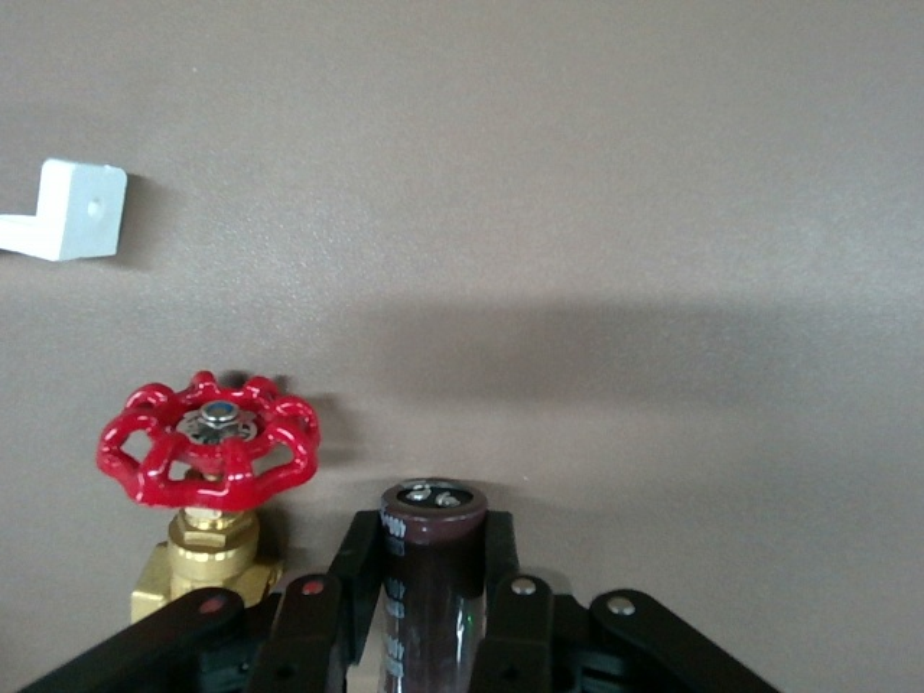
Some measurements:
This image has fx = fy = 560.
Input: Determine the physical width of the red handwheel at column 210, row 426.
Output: It's about 4.9cm across.
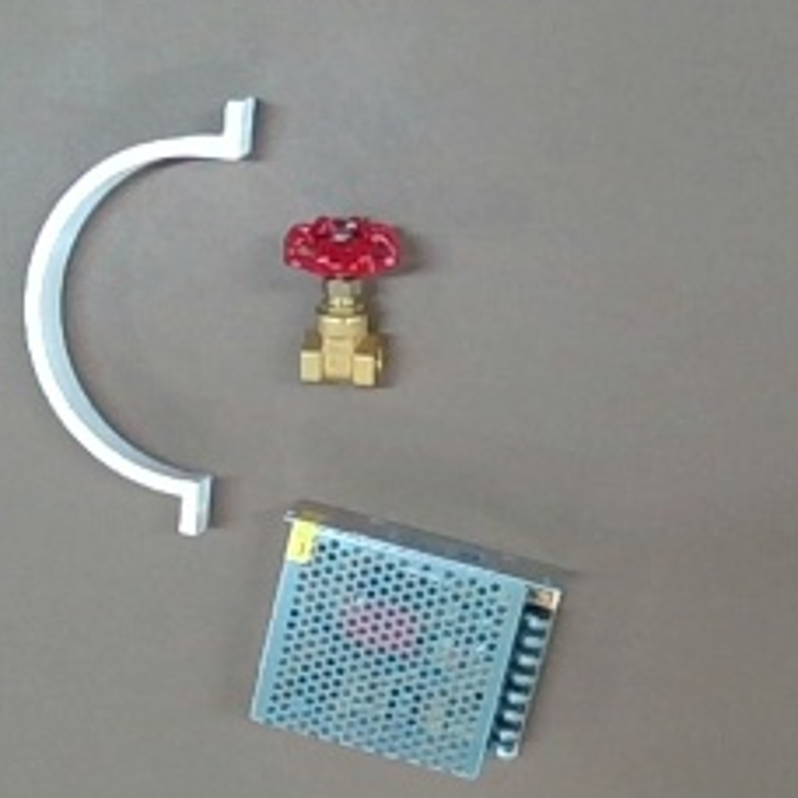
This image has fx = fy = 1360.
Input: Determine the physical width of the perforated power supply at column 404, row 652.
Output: It's about 12.6cm across.
